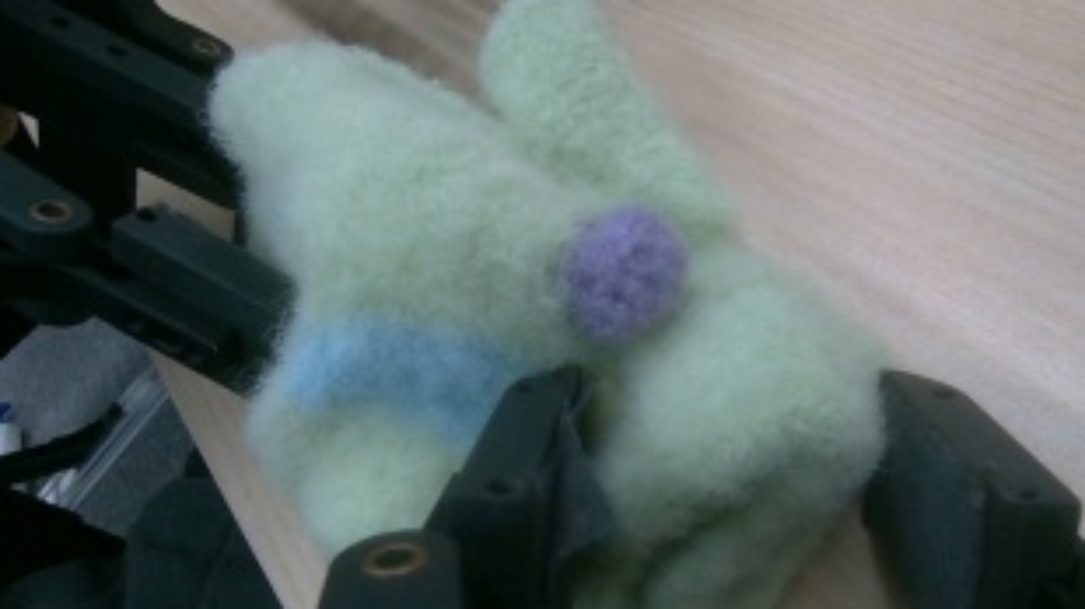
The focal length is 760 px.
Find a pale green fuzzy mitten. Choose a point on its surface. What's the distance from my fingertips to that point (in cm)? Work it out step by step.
Where the fingertips would meet: pixel (716, 422), depth ≈ 11.2 cm
Pale green fuzzy mitten: pixel (502, 239), depth ≈ 11.8 cm
Ahead = object depth - fingertip depth = 11.8 - 11.2 = 0.6 cm
Right of the fingertips ≈ -3.3 cm
Down from the fingertips ≈ -2.8 cm
Total distance = √(ahead² + right² + down²) = √(0.6² + (-3.3)² + (-2.8)²) = 4.4 cm
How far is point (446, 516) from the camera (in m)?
0.070
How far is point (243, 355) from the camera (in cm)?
10.9
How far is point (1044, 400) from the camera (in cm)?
10.5
